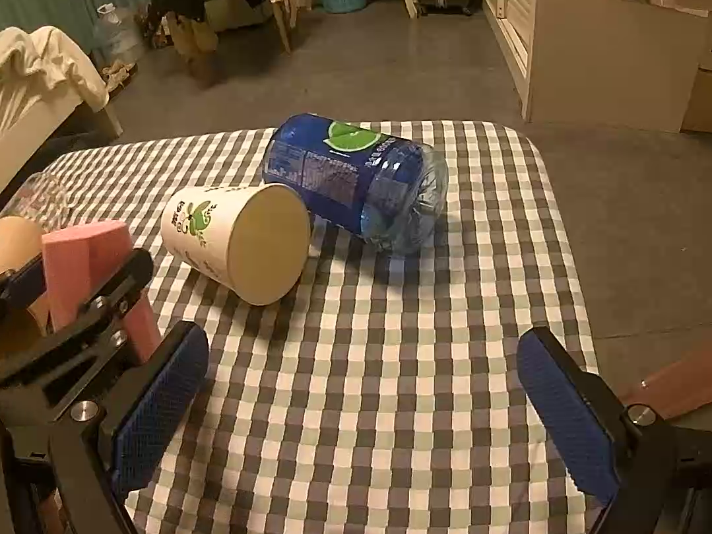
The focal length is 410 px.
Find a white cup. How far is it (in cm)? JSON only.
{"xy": [245, 236], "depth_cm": 20.9}
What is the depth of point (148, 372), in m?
0.082
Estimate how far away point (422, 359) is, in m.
0.208
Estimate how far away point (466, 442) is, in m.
0.171
